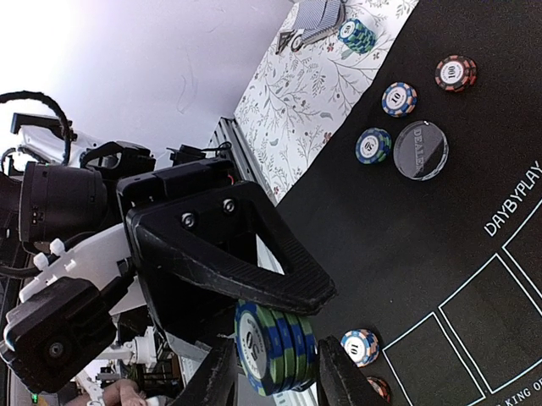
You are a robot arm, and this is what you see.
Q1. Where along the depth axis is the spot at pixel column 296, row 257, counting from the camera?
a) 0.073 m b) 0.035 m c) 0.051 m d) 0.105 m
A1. d) 0.105 m

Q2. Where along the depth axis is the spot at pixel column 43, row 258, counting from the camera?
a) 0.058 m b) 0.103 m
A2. b) 0.103 m

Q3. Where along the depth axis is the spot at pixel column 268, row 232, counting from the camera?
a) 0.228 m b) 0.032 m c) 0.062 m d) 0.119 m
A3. d) 0.119 m

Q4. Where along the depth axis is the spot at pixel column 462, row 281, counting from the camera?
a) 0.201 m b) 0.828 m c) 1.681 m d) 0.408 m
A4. a) 0.201 m

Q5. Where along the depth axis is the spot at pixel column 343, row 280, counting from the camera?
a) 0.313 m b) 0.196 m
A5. a) 0.313 m

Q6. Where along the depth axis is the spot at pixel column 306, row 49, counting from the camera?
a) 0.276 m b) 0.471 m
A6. b) 0.471 m

